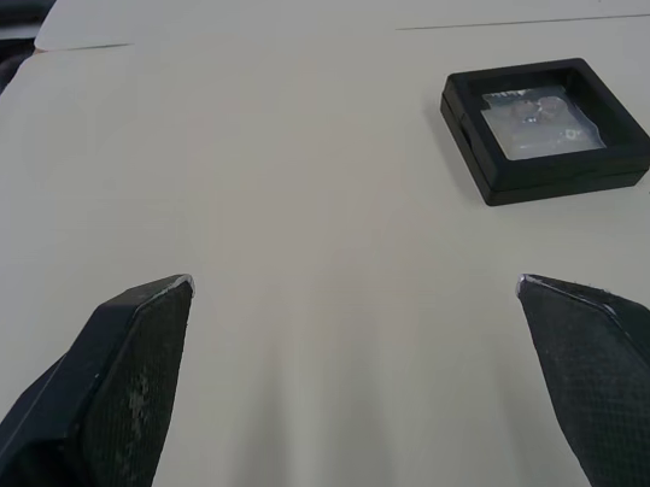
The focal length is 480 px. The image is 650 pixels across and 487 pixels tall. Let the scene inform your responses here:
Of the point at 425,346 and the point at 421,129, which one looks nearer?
the point at 425,346

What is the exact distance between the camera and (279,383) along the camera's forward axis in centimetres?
16.1

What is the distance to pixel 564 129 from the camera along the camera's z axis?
8.77 inches

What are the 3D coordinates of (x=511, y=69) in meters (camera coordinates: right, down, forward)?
(0.091, -0.085, 0.234)

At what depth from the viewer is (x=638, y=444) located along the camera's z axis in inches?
2.57

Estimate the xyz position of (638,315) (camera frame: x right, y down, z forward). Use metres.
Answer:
(0.047, 0.011, 0.072)

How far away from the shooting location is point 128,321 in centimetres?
7.0

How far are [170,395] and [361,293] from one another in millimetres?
105

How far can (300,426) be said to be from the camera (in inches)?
6.01

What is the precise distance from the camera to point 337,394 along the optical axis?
0.158 meters

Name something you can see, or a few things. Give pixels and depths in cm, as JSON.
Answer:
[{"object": "display case", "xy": [550, 130], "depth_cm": 22.3}]

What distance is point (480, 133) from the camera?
8.16 inches

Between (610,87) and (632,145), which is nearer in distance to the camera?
(632,145)

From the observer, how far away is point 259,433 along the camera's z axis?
0.151 m

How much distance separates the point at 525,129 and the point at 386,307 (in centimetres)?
11.5

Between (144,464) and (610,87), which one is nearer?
(144,464)

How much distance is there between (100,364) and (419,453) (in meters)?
0.111
